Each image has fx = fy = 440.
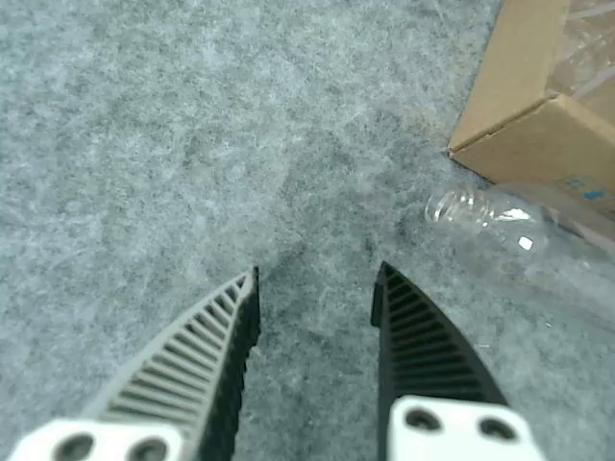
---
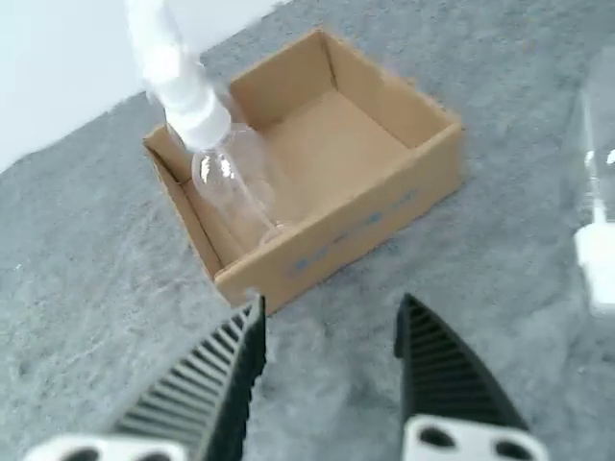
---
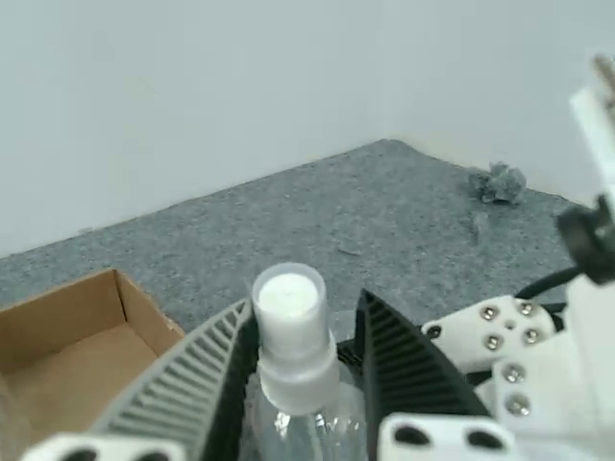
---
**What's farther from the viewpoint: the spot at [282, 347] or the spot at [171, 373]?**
The spot at [282, 347].

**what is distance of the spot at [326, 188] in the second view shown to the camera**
0.293m.

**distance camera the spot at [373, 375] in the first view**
0.169m.

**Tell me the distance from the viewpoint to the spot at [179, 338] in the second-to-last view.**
0.267m.

